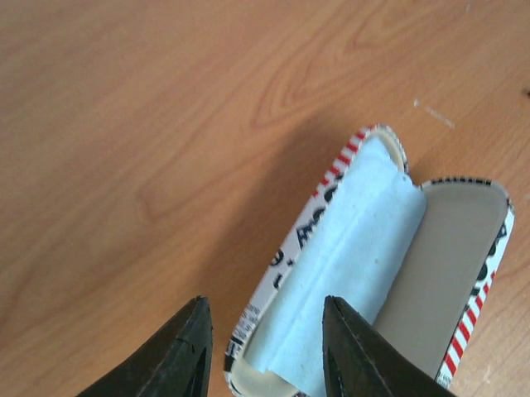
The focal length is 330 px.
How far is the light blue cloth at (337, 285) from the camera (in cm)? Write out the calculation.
Real size ≈ 13.6 cm
Edges: (284, 378), (402, 173)
Size in pixels = √((402 − 284)² + (378 − 173)²) = 237 px
Distance from the camera = focal length × real size ÷ size in pixels = 330 × 13.6 ÷ 237 = 18.9 cm
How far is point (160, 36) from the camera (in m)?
0.234
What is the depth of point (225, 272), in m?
0.194
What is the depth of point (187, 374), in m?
0.073
